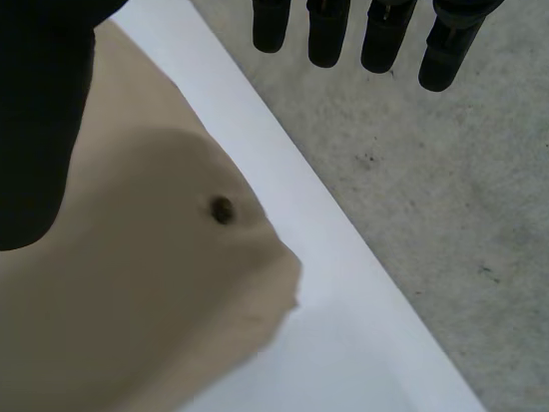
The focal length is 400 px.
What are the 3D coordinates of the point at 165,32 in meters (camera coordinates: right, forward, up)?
(-0.142, 0.501, 0.225)

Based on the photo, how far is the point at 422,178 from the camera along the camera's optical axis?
1.744 ft

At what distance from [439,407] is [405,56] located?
42.3 centimetres

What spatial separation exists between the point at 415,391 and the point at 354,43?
439mm

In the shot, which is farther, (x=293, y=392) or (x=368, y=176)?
(x=368, y=176)

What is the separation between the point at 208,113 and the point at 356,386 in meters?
0.324

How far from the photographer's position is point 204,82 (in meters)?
0.501

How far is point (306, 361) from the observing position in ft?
1.007

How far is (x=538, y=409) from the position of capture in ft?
1.674

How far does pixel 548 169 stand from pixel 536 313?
177mm

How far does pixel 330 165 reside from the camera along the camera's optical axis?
58.9cm

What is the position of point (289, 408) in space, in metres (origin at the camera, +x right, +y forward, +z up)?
(0.010, 0.263, -0.136)

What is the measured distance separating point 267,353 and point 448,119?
1.263ft

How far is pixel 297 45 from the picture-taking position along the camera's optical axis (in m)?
0.584

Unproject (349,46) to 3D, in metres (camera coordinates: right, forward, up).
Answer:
(0.104, 0.549, 0.221)

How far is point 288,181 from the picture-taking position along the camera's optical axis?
1.672 feet

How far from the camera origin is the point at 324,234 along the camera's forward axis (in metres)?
0.486

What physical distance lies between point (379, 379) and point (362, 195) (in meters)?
0.270

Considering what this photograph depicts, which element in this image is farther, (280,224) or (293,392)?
(280,224)

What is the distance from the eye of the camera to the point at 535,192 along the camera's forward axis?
0.475m
